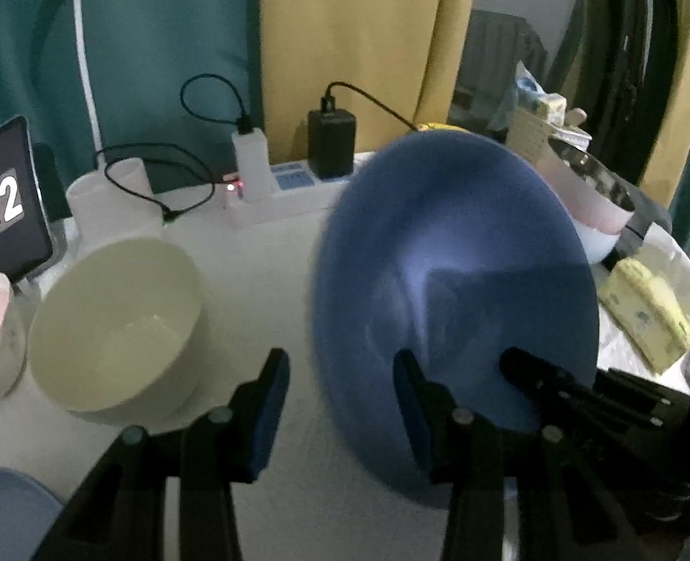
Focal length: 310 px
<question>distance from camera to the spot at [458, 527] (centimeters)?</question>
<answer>Roughly 4.1 centimeters from the viewpoint.</answer>
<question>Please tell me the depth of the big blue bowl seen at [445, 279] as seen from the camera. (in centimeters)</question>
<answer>Roughly 18.3 centimeters from the viewpoint.</answer>
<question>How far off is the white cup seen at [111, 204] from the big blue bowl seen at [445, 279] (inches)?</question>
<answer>Close to 11.5 inches.</answer>
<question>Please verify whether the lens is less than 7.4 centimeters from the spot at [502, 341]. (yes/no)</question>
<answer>no</answer>
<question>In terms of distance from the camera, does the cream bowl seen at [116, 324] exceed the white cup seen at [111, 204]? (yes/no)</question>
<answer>no</answer>
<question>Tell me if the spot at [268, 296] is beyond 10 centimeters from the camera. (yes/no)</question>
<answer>yes</answer>
